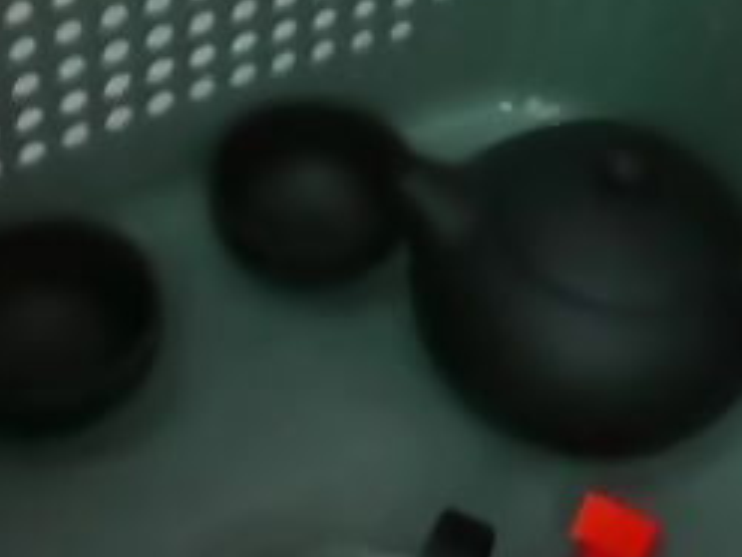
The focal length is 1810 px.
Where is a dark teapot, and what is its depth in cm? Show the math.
Location: (596, 277)
Endpoints: (461, 393), (632, 126)
Size in pixels = sqrt((632 - 461)**2 + (393 - 126)**2) = 317 px
Physical size ~ 7.1 cm
Distance = focal length * physical size / size in pixels = 1810 * 7.1 / 317 = 40.5 cm
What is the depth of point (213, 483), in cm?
38.7
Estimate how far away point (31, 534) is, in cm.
37.2
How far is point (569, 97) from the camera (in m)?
0.470
